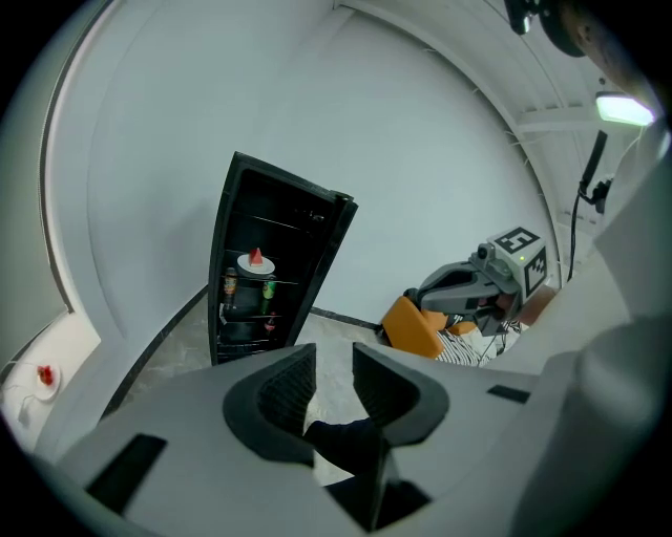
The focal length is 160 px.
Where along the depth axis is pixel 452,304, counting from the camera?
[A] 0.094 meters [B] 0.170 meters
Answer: B
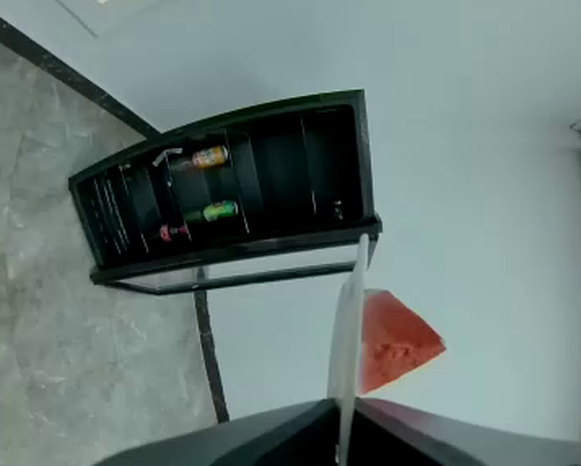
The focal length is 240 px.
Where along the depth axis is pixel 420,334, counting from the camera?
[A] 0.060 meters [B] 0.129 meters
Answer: B
